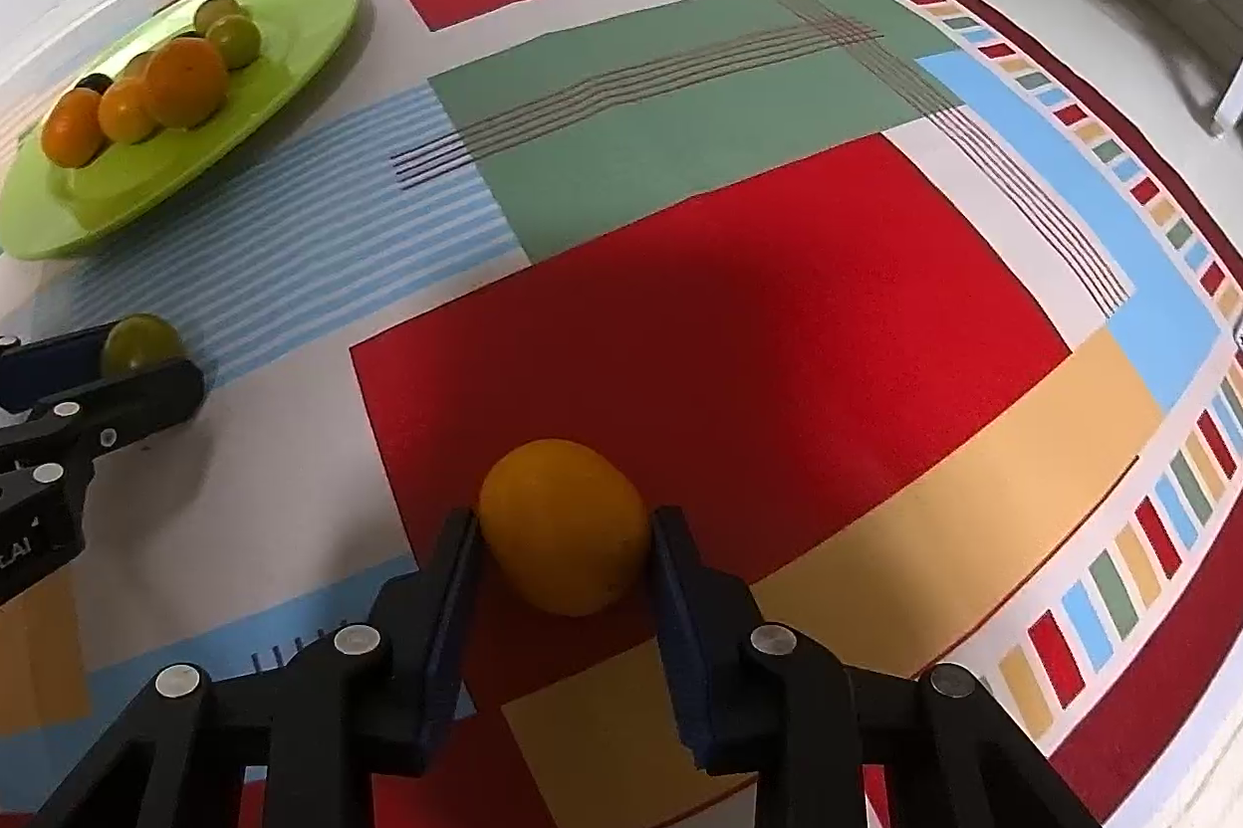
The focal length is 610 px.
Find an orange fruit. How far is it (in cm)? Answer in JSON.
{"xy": [564, 524], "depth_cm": 10.5}
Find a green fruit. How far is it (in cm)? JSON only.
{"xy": [135, 344], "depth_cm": 14.2}
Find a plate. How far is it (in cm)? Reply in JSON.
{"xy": [295, 23], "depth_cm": 24.5}
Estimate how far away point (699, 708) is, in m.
0.070
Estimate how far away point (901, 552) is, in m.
0.119
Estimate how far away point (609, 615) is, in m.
0.121
